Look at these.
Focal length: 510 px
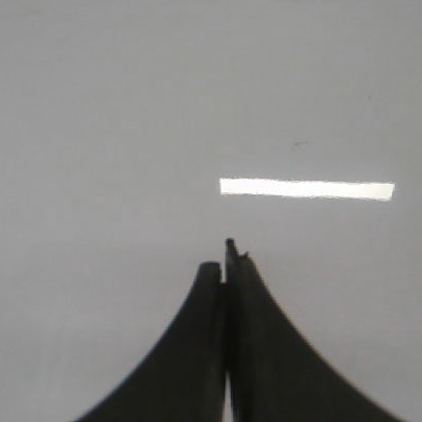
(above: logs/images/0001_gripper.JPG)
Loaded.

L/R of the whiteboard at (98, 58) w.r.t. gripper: left
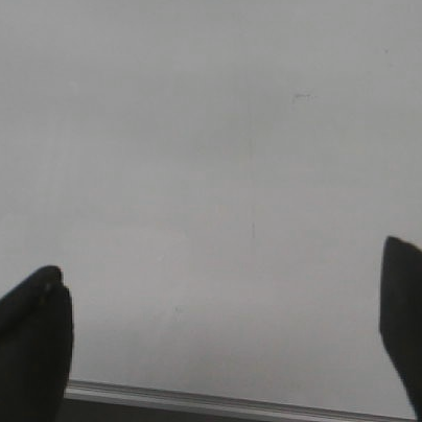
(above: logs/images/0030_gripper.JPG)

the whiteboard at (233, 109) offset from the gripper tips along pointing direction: 207 mm
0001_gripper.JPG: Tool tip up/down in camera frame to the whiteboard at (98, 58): up
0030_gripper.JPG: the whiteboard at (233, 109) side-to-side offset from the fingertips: right 4 mm
